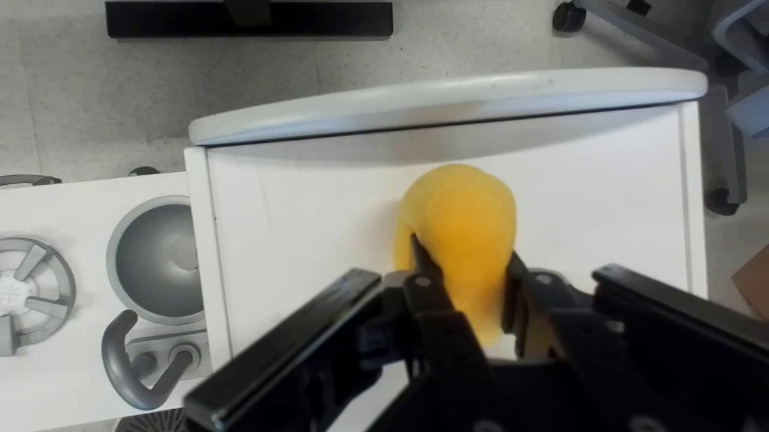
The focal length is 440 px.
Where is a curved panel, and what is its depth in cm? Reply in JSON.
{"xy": [444, 99], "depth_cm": 16.0}
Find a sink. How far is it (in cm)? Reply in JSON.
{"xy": [160, 258], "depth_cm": 58.5}
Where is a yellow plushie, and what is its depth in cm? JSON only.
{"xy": [462, 216], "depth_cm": 15.9}
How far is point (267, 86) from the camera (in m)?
0.987
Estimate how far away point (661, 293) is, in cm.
11.5
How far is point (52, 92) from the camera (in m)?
0.928
